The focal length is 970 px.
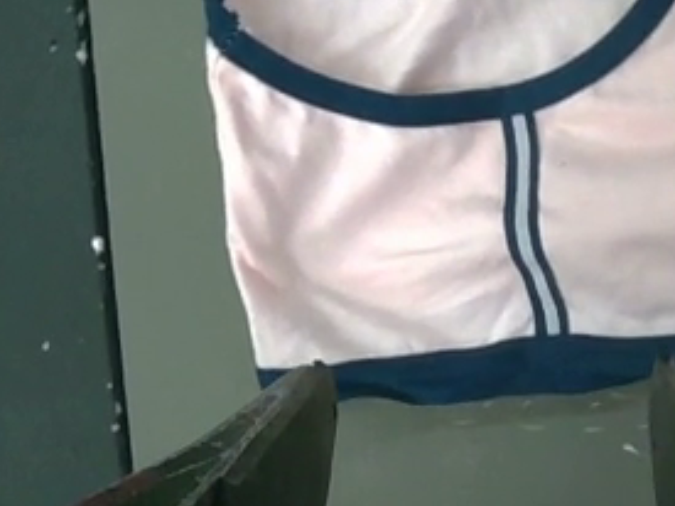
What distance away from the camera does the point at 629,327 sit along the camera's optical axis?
9.20 inches

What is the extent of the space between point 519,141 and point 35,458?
16.6 centimetres

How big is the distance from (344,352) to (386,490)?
1.52 inches

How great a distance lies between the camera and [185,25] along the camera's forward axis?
0.28 meters

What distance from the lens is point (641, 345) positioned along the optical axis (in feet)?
0.76

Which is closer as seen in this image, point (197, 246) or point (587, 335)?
point (587, 335)

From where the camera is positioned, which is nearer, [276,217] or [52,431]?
[276,217]

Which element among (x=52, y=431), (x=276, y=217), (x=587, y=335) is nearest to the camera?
(x=587, y=335)

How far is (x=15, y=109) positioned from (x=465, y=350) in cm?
14.6

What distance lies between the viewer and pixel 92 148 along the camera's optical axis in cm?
28.6

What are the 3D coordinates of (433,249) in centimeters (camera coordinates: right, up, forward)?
(2.6, 0.1, 25.2)

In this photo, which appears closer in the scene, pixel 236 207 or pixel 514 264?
pixel 514 264

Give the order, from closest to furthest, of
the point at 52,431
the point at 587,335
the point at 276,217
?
1. the point at 587,335
2. the point at 276,217
3. the point at 52,431

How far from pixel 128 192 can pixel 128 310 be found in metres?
0.03

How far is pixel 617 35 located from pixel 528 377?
88 mm

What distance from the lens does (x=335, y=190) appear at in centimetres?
26.1

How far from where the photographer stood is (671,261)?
0.752 feet

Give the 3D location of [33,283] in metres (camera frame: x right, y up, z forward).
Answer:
(-0.084, -0.009, 0.292)

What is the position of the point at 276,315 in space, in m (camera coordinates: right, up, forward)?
(-0.016, -0.017, 0.268)

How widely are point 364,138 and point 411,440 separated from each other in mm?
81

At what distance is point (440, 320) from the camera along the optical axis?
252mm

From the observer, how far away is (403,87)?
0.832 ft

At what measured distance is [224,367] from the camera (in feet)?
0.90
